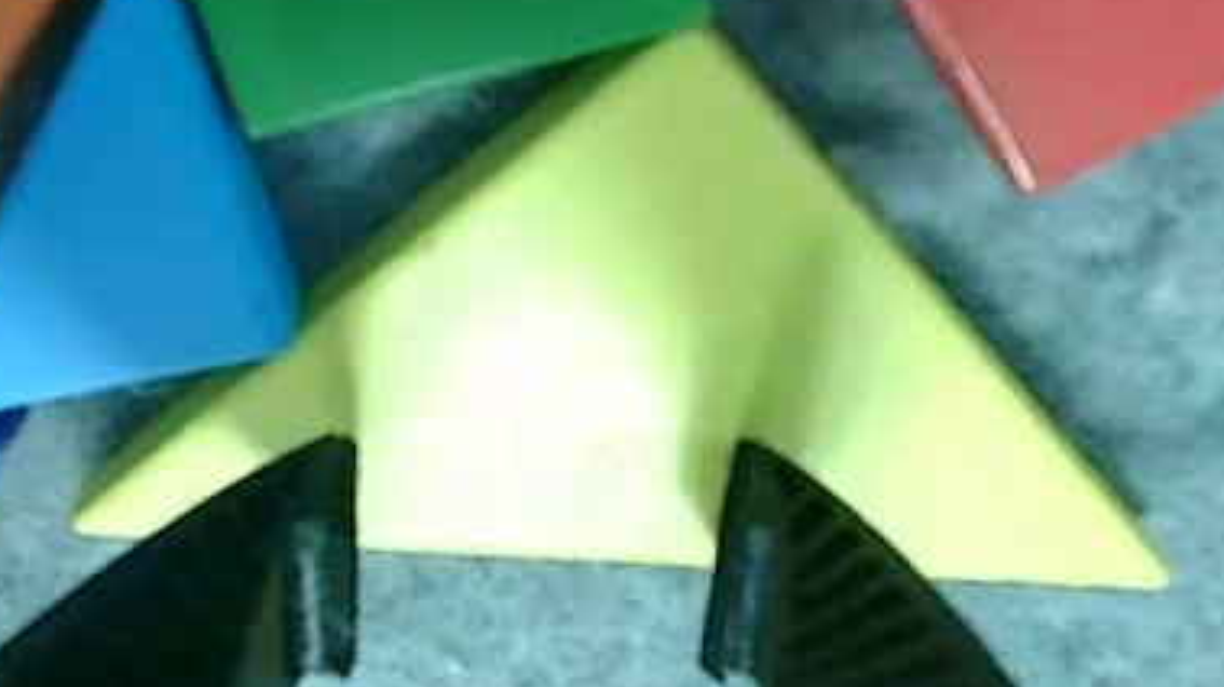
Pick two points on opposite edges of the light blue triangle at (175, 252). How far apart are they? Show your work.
Real span ≈ 2.6 cm
Edges: (17, 172), (300, 315)
Span in the image = √((300 − 17)² + (315 − 172)²) = 317 px
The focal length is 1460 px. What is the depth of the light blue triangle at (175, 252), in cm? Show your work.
Distance = focal length × real span / span in the image = 1460 × 2.6 / 317 = 12.0 cm
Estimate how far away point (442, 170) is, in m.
0.129
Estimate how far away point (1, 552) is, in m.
0.150
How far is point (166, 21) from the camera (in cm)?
10.8
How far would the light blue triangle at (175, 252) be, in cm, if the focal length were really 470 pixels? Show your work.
Distance = focal length × real span / span in the image = 470 × 2.6 / 317 = 3.9 cm
